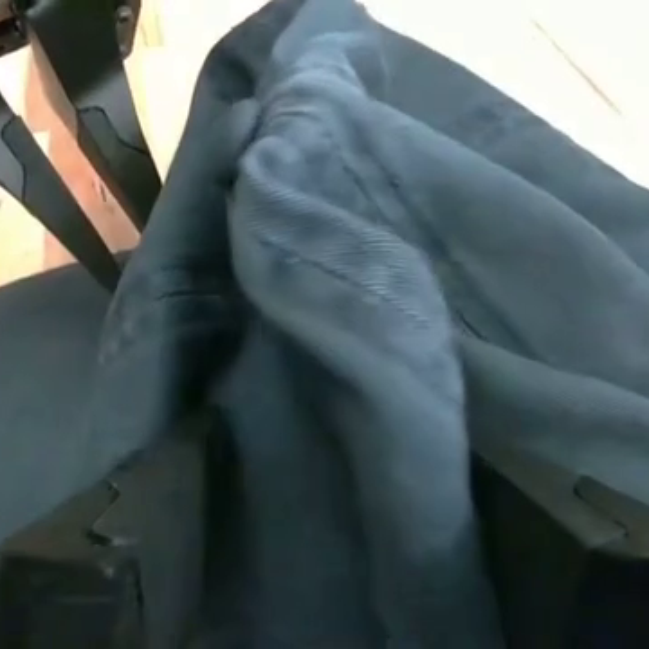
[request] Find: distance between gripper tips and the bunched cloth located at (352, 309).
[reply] 2.8 cm.
